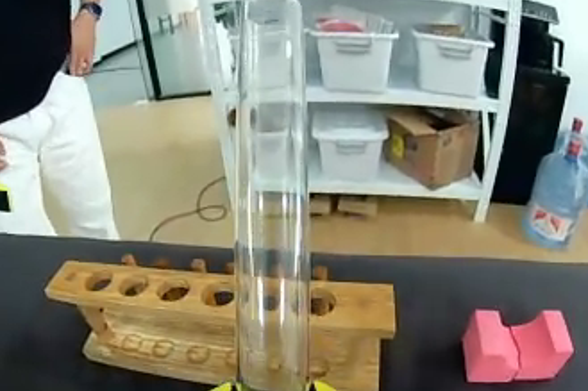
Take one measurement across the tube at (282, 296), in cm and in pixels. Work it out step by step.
Real size ≈ 2.0 cm
Opposite edges: (236, 297), (307, 296)
Size in the image = sqrt((307 - 236)^2 + (297 - 296)^2) = 71 px
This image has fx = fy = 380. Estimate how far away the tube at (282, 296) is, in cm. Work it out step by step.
Distance = focal length * real size / size in the image = 380 * 2.0 / 71 = 10.7 cm
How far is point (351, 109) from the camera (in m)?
1.58
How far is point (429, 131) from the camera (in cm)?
133.6
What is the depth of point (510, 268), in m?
0.34
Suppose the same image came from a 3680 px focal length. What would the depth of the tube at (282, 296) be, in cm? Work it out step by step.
Distance = focal length * real size / size in the image = 3680 * 2.0 / 71 = 103.7 cm
